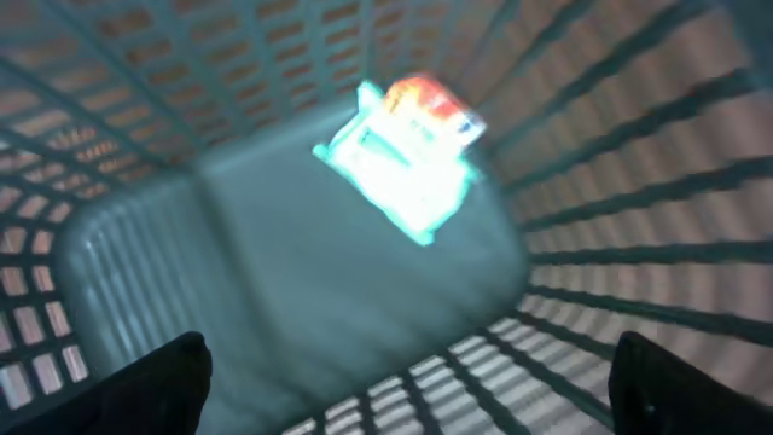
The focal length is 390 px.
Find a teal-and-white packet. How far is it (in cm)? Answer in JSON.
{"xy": [401, 155], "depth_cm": 33.5}
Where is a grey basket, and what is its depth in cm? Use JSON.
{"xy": [604, 242], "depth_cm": 25.3}
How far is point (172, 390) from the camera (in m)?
0.079
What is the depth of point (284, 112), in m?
0.320
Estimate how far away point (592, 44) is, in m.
0.201
